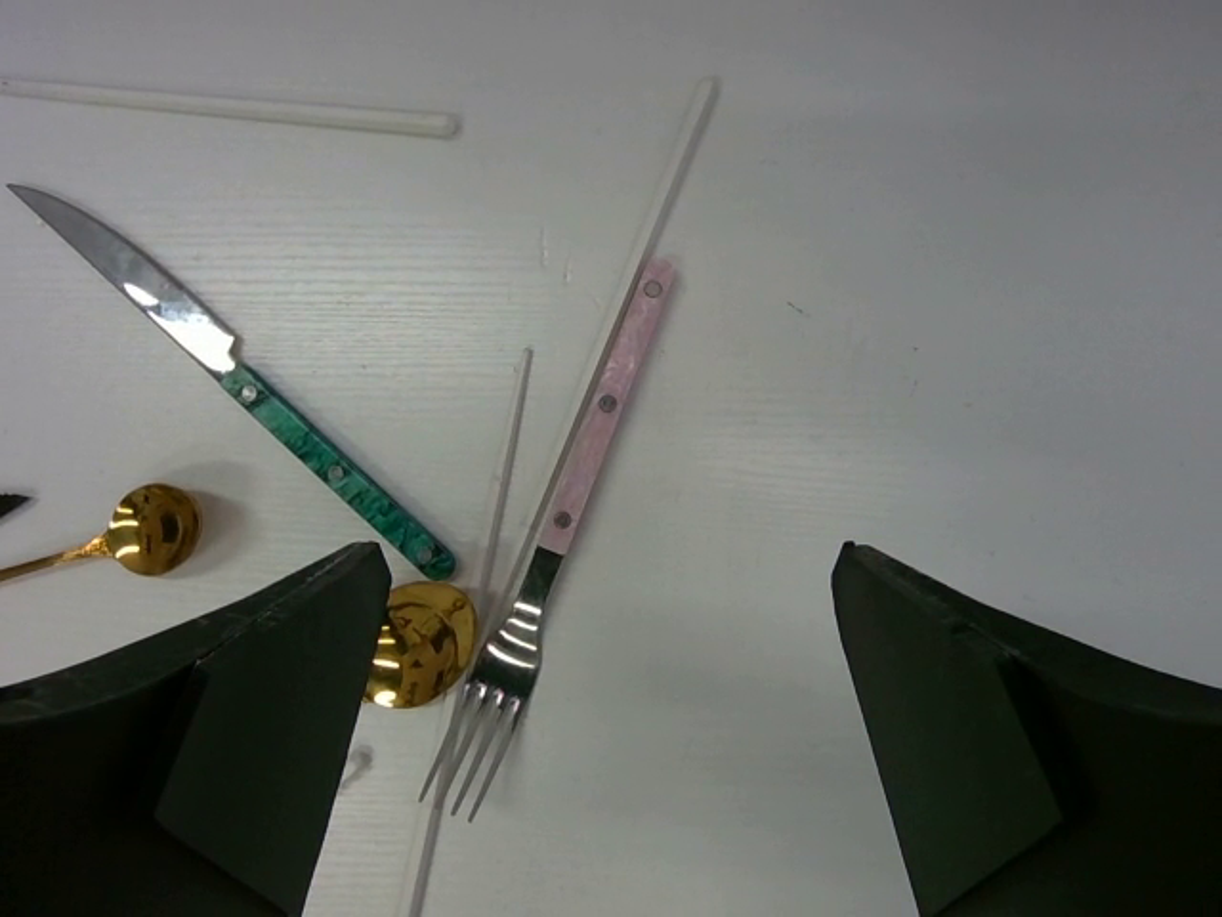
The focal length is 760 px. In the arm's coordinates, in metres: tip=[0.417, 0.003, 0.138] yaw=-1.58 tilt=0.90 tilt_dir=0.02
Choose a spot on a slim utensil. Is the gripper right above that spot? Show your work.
Slim utensil: at (499, 688)
Going straight down, the gripper lands at: (623, 525)
Offset right in the image ~ -0.047 m
Offset up in the image ~ -0.061 m
Image right, in the arm's axes = (cos(yaw), sin(yaw)) = (cos(-1.58), sin(-1.58)) = (-0.009, -1.000)
Image up, in the arm's axes = (-sin(yaw), cos(yaw)) = (1.000, -0.009)
Move = offset right * image right + offset up * image up = -0.047 * (-0.009, -1.000) + (-0.061) * (1.000, -0.009) = (-0.061, 0.048) m
Goal = tip + move = (0.417, 0.003) + (-0.061, 0.048) = (0.356, 0.051) m
Distance to move = sqrt((-0.061)**2 + 0.048**2) = 0.078 m
Lined up (within 0.02 m)? 0.078 >= 0.02, so no
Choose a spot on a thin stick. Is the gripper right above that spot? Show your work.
Thin stick: at (440, 125)
Going straight down, the gripper lands at: (623, 525)
Offset right in the image ~ -0.070 m
Offset up in the image ~ 0.155 m
Image right, in the arm's axes = (cos(yaw), sin(yaw)) = (cos(-1.58), sin(-1.58)) = (-0.009, -1.000)
Image up, in the arm's axes = (-sin(yaw), cos(yaw)) = (1.000, -0.009)
Move = offset right * image right + offset up * image up = -0.070 * (-0.009, -1.000) + 0.155 * (1.000, -0.009) = (0.156, 0.069) m
Goal = tip + move = (0.417, 0.003) + (0.156, 0.069) = (0.573, 0.072) m
Distance to move = sqrt(0.156**2 + 0.069**2) = 0.171 m
Lined up (within 0.02 m)? 0.171 >= 0.02, so no
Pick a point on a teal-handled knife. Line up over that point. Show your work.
Teal-handled knife: at (117, 258)
Going straight down, the gripper lands at: (623, 525)
Offset right in the image ~ -0.200 m
Offset up in the image ~ 0.106 m
Image right, in the arm's axes = (cos(yaw), sin(yaw)) = (cos(-1.58), sin(-1.58)) = (-0.009, -1.000)
Image up, in the arm's axes = (-sin(yaw), cos(yaw)) = (1.000, -0.009)
Move = offset right * image right + offset up * image up = -0.200 * (-0.009, -1.000) + 0.106 * (1.000, -0.009) = (0.108, 0.199) m
Goal = tip + move = (0.417, 0.003) + (0.108, 0.199) = (0.525, 0.202) m
Distance to move = sqrt(0.108**2 + 0.199**2) = 0.226 m
Already lined up (within 0.02 m)? 0.226 >= 0.02, so no
